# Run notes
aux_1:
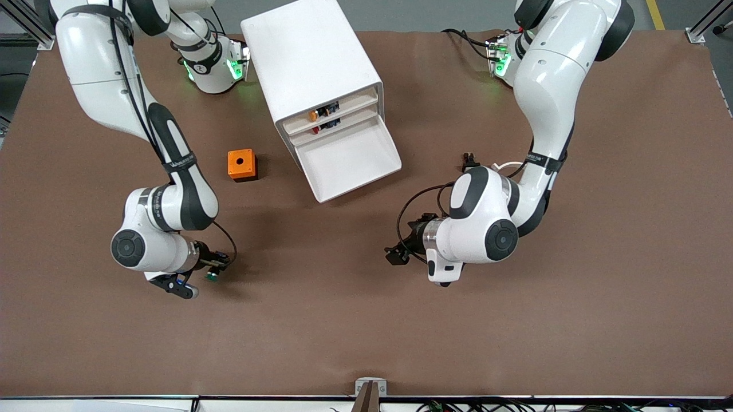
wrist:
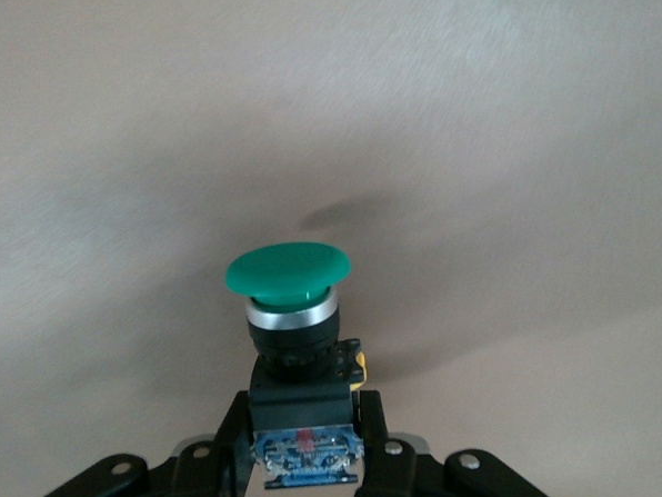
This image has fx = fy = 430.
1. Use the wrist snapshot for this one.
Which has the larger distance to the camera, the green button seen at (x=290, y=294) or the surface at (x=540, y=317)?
The surface at (x=540, y=317)
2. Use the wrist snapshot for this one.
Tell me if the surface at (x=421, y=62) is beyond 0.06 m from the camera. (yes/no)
Yes
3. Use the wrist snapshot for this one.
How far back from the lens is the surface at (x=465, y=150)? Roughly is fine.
Approx. 0.16 m
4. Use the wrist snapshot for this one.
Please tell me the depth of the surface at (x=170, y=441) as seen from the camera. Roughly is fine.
Approx. 0.20 m
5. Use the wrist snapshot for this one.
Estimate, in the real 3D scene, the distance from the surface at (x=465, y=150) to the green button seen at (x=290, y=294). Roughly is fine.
Approx. 0.09 m
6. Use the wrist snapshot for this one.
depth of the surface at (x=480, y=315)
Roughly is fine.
Approx. 0.18 m
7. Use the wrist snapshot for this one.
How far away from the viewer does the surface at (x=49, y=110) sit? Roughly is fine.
Approx. 0.16 m
